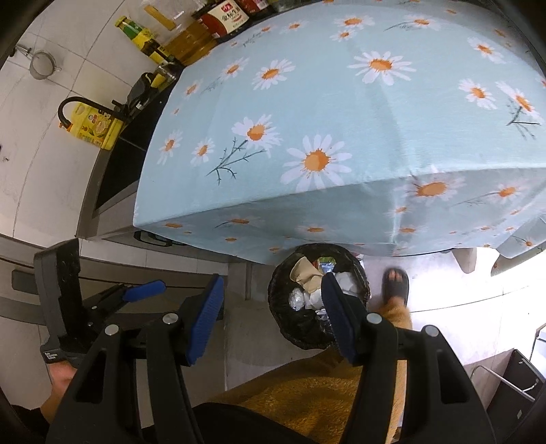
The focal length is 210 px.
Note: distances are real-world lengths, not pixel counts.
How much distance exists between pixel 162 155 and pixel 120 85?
1.902ft

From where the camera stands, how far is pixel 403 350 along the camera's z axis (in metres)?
0.061

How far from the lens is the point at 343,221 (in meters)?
0.223

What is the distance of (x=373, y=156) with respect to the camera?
0.429ft

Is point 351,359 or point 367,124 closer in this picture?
point 351,359

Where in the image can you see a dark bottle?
(224, 17)

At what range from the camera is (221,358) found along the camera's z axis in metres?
1.084

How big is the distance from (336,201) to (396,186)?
2.07 inches

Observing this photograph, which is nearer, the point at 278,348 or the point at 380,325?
the point at 380,325

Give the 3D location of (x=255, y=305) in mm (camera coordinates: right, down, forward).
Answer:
(-81, 432, 1102)

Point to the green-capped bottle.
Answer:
[140,34]

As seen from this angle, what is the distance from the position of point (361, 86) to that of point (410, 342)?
19.5 cm

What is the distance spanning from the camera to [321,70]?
17.2 centimetres

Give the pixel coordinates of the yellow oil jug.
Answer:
(95, 128)

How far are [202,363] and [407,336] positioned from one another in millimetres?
1221

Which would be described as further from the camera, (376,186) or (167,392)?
(376,186)

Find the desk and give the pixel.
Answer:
(341, 113)

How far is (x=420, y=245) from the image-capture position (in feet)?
1.106

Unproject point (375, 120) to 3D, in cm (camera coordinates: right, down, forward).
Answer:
(8.2, -8.3, 13.4)

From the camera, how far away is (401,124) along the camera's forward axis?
12.3 centimetres

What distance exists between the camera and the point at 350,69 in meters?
0.154
